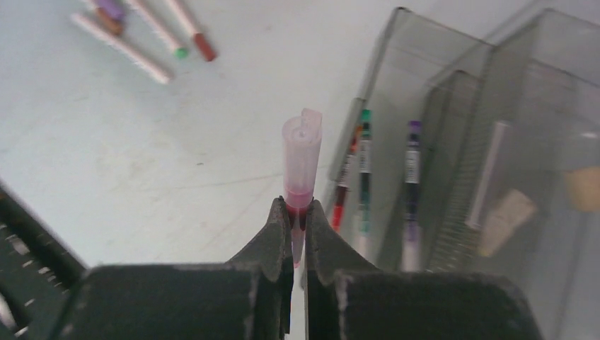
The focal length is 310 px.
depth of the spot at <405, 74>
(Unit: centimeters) about 35.7 cm
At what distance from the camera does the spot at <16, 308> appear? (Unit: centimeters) about 30.6 cm
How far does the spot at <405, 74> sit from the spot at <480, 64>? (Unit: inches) about 4.2 in
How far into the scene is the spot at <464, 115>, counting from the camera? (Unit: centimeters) about 25.8 cm
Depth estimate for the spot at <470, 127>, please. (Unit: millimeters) about 241 mm
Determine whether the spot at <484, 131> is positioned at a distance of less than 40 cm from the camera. yes
